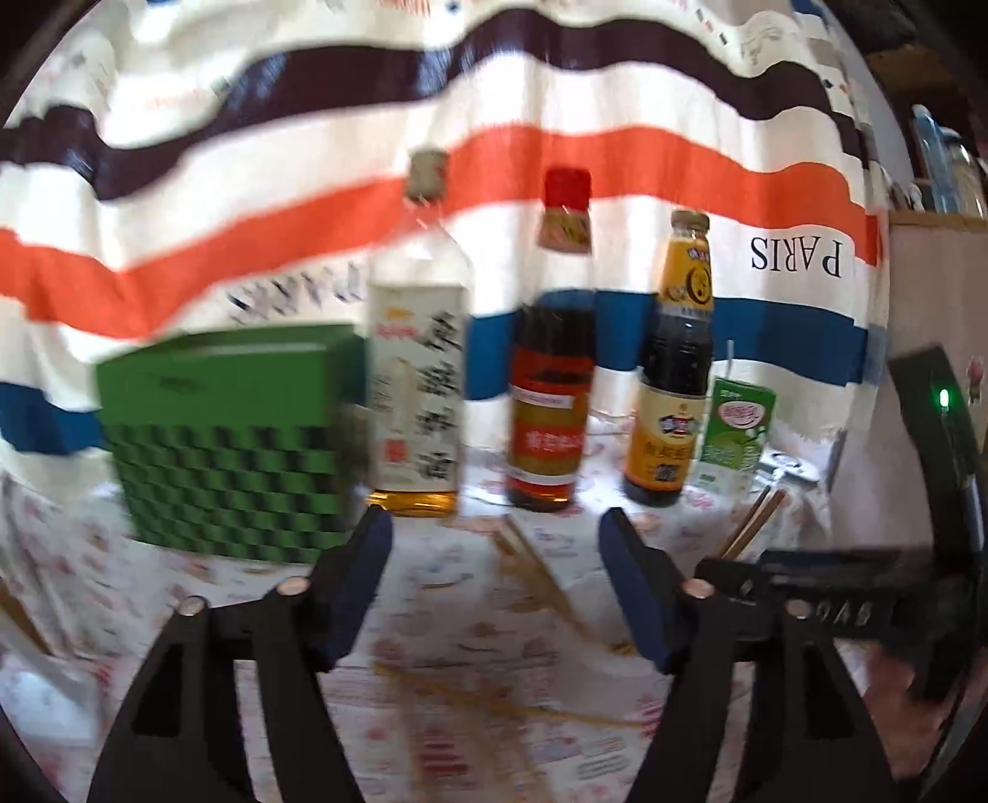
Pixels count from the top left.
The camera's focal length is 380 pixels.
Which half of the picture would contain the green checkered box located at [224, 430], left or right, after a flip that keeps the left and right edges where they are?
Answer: left
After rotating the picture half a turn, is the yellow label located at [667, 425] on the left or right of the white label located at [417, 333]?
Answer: left
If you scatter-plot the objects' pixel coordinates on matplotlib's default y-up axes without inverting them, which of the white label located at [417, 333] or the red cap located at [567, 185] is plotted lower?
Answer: the red cap
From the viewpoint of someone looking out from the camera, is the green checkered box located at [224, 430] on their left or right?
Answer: left
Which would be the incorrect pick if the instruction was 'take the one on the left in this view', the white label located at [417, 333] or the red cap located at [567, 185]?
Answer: the red cap
